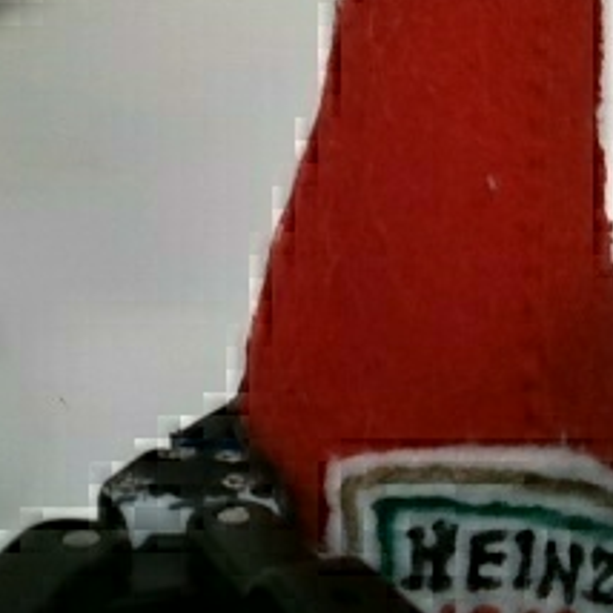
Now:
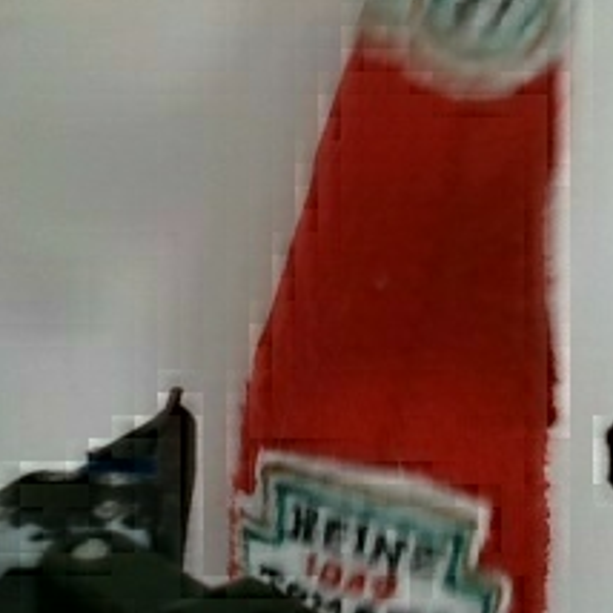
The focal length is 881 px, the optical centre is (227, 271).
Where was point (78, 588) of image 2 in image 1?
on the gripper
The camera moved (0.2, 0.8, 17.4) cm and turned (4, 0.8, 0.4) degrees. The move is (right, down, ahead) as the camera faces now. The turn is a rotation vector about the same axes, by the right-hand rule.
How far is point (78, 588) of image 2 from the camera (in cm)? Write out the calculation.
Same point in image 1: it moves with the camera, so can't triangulate
Estimated depth ~ 9.3 cm
